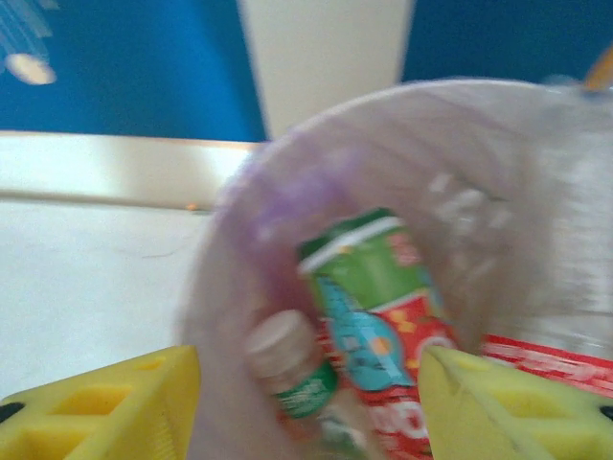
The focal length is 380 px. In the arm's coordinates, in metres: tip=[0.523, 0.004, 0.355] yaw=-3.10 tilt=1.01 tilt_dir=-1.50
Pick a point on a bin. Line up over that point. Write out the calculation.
Bin: at (288, 201)
Spot straight below the gripper: (319, 414)
Offset right in the picture ≈ -0.015 m
Offset up in the picture ≈ 0.099 m
Picture right, in the arm's axes = (cos(yaw), sin(yaw)) = (cos(-3.10), sin(-3.10)) = (-0.999, -0.042)
Picture up, in the arm's axes = (-sin(yaw), cos(yaw)) = (0.042, -0.999)
Move = offset right × picture right + offset up × picture up = -0.015 × (-0.999, -0.042) + 0.099 × (0.042, -0.999) = (0.019, -0.098) m
New position = tip + move = (0.523, 0.004) + (0.019, -0.098) = (0.542, -0.094) m
Distance to move = √(0.019² + (-0.098)²) = 0.100 m
Lined up before moving (within 0.02 m)? 0.100 ≥ 0.02, so no
